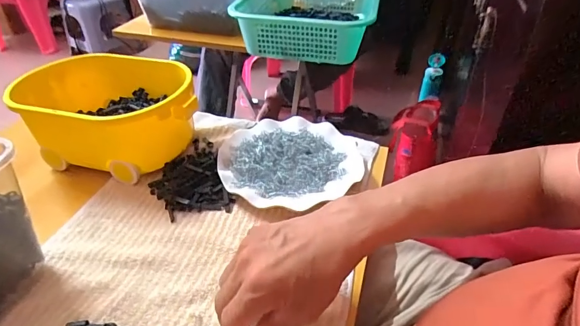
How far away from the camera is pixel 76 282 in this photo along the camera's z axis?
0.377m

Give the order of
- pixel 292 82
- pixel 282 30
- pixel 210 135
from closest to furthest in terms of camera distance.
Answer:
pixel 210 135
pixel 282 30
pixel 292 82

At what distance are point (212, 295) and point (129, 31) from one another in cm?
82.9

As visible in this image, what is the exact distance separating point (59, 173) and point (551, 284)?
0.562 m

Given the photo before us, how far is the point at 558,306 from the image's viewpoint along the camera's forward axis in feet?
0.772

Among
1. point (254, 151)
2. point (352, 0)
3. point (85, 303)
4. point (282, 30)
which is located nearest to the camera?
point (85, 303)

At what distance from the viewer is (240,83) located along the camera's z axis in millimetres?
1387

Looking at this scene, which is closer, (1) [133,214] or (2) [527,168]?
(2) [527,168]

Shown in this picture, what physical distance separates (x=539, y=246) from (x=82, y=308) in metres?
0.491

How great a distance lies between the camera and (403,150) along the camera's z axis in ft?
3.617

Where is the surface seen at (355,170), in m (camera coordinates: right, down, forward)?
(0.084, 0.010, 0.484)

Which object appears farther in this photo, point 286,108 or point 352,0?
point 286,108

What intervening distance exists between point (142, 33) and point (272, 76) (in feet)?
3.272

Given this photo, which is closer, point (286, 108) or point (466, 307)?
point (466, 307)

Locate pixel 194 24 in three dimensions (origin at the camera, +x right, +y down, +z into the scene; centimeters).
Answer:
(-23.2, -33.7, 92.1)

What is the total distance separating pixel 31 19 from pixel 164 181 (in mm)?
2115

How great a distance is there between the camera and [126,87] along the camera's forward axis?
1.944 feet

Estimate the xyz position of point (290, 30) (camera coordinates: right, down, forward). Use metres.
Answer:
(0.001, -0.264, 0.755)

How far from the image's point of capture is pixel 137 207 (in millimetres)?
459

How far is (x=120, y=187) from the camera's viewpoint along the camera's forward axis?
19.08 inches

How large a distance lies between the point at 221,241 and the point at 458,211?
0.805 feet

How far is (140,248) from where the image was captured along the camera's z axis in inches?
16.06

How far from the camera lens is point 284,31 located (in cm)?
75.8
